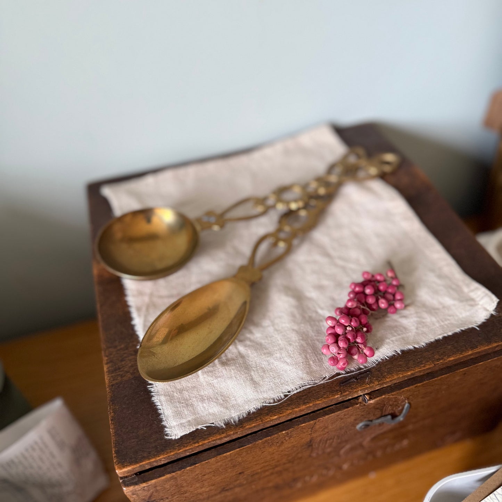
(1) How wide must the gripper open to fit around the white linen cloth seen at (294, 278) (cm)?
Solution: Looks like 19.5cm.
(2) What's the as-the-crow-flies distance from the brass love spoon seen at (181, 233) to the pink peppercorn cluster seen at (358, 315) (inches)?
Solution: About 4.9in.
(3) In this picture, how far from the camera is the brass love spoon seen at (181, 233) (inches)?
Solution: I'd say 16.9in.
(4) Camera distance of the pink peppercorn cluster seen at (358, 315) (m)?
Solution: The depth is 0.373m.
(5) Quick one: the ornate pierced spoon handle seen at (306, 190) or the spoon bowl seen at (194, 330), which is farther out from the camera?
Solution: The ornate pierced spoon handle, it's more distant.
